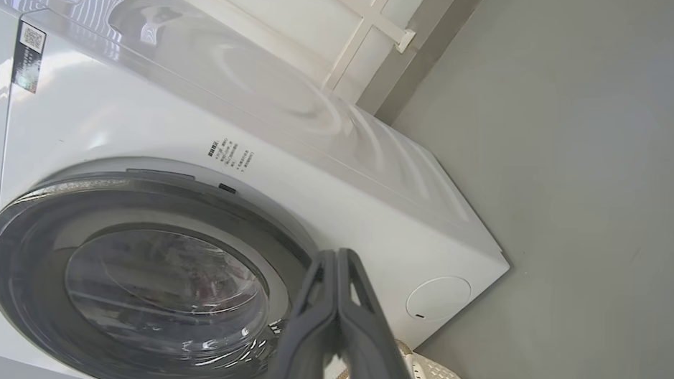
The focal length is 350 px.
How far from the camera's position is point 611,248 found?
16.57 inches

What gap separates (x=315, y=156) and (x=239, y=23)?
2.259ft

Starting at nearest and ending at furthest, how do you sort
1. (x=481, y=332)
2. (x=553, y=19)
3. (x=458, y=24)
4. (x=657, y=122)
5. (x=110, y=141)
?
(x=110, y=141)
(x=657, y=122)
(x=481, y=332)
(x=553, y=19)
(x=458, y=24)

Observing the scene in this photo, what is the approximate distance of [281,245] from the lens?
1.296 feet

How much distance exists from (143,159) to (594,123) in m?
0.596

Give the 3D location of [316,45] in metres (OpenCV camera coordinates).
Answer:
(-0.057, -0.395, 0.974)

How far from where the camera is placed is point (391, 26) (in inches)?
37.02

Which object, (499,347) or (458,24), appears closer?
(499,347)

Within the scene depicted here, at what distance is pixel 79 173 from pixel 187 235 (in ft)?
0.420

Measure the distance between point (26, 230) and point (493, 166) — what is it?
2.280ft

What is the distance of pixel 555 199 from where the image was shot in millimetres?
515

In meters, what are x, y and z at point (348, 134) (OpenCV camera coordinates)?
(0.018, -0.084, 0.540)

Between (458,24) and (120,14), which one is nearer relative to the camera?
(120,14)

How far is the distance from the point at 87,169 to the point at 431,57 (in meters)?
0.832

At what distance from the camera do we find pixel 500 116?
27.20 inches

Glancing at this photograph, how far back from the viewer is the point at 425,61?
36.69 inches

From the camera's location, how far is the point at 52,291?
44.6 centimetres

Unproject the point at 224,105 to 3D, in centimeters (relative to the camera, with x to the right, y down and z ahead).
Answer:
(-12.2, -9.2, 38.1)

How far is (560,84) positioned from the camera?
0.594 meters

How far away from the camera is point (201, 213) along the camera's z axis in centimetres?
37.0

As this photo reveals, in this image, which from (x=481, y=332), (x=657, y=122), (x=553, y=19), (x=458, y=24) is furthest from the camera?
(x=458, y=24)

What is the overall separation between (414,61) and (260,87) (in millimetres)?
573

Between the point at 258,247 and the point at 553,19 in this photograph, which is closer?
the point at 258,247
